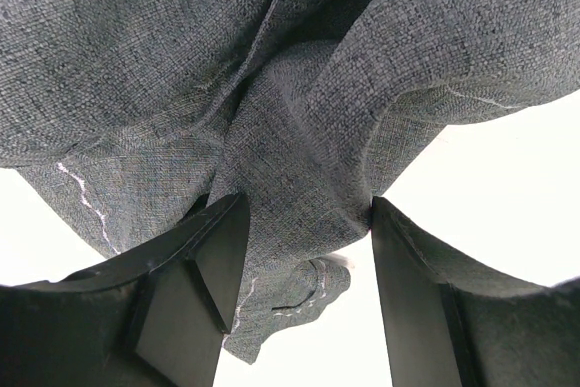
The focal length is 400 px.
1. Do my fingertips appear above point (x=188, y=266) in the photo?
yes
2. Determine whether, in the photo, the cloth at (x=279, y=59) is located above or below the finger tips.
above
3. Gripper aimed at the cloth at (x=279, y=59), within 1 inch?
no
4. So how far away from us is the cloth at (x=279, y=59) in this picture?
about 6 inches
